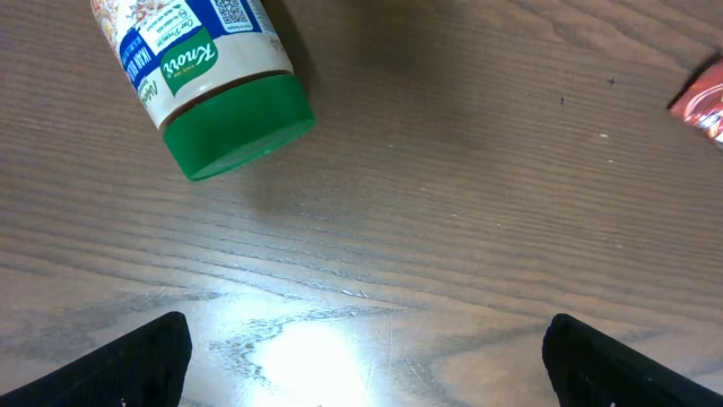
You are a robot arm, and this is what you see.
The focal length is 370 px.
Operator: Please check if the fingers are aligned to the green lid within 2 in.
A. No
B. Yes
Robot: A.
Operator: side-to-side offset of the red snack pack from fingertips
A. right 8.9 in
B. left 8.9 in
Robot: A.
Operator: From the camera, how far is the red snack pack?
A. 5.2 in
B. 18.3 in
C. 9.8 in
Robot: C.
Operator: Question for the scene: gripper goes 4.4 in ahead in its facing direction — is the green lid still beyond it?
A. Yes
B. No
Robot: B.
